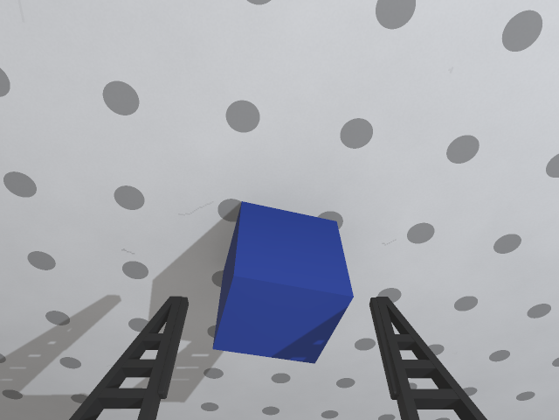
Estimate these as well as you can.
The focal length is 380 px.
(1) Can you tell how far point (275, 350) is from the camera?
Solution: Approx. 15.4 cm.
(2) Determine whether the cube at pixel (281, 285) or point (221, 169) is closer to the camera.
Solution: The cube at pixel (281, 285).
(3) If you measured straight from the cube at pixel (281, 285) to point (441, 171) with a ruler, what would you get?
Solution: Approx. 8.2 cm.
